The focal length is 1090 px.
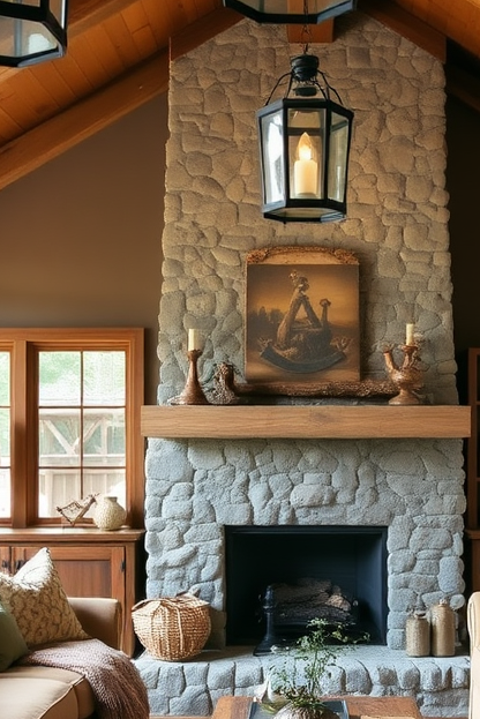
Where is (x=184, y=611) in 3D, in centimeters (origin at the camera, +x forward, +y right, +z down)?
(594, -31, 139)

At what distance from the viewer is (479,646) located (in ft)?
15.8

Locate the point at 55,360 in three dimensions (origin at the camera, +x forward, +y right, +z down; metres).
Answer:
(7.05, -1.18, 0.01)

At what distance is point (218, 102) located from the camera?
6601 mm

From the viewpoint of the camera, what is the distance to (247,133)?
655 centimetres

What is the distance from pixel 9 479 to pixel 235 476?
1.58m

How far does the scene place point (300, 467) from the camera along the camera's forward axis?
20.8 ft

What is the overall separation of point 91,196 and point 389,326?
2.10 meters

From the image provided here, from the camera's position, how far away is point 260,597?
6727mm

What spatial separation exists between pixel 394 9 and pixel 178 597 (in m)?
3.69

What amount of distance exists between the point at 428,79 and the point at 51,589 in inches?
147

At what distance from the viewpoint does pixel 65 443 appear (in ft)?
23.0

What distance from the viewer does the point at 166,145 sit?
690 centimetres

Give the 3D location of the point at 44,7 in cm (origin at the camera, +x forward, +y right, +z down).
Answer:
(178, -31, -56)

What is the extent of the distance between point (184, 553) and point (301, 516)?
2.38 feet

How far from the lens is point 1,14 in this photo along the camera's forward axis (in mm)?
1738

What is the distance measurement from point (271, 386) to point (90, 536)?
141cm

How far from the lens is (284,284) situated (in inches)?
253
